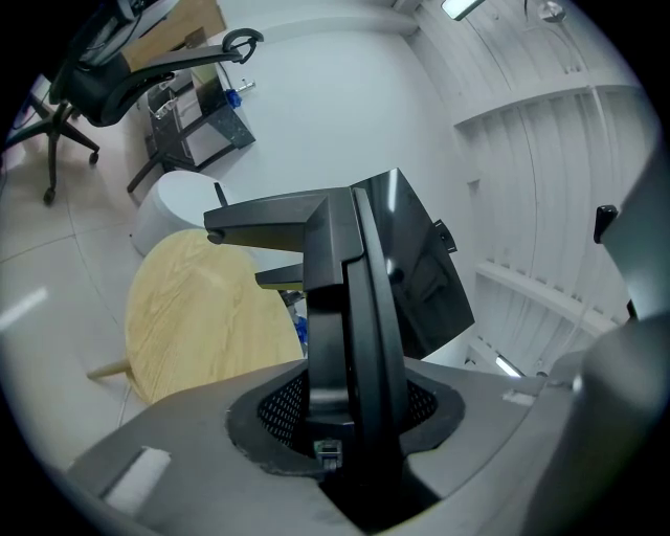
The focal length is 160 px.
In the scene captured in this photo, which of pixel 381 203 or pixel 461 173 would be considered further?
pixel 461 173

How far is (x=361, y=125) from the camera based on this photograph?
92.2 cm

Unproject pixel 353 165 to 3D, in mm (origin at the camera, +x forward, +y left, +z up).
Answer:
(1030, -115, 753)

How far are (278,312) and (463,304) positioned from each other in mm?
1060

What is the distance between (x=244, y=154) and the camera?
0.856 metres

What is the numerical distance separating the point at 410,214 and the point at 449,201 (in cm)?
82.0

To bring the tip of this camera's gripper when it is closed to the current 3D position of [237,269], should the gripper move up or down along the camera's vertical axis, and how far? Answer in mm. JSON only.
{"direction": "up", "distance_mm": 51}

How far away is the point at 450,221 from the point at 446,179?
0.414 meters

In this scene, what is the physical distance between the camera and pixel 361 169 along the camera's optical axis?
3.440 feet

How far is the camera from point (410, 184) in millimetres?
1158

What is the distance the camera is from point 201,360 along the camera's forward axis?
180 mm

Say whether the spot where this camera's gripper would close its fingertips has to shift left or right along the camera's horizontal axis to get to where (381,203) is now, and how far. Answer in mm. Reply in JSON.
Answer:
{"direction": "right", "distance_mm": 253}

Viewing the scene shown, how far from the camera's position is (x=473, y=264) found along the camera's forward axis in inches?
63.78

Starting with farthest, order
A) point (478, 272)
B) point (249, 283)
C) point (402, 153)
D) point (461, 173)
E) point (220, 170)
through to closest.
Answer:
point (478, 272)
point (461, 173)
point (402, 153)
point (220, 170)
point (249, 283)

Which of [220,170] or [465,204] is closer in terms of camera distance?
[220,170]

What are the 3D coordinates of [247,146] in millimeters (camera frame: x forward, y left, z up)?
(837, 620, 849)

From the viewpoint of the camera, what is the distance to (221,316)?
272 millimetres

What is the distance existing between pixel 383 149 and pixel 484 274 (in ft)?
5.984

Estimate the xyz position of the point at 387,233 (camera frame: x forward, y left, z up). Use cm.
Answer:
(87.4, -29.0, 20.1)

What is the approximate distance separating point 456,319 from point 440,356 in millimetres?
1981

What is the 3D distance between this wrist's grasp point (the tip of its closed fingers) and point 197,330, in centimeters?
26.2

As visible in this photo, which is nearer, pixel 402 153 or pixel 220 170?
pixel 220 170

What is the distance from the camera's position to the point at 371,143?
0.988 metres

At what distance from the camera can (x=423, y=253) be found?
868 mm

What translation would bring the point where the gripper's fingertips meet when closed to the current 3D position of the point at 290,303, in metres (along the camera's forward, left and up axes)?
(0.722, 0.265, -0.135)

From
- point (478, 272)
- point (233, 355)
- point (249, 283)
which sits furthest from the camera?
point (478, 272)

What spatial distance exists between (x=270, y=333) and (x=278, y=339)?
0.042 metres
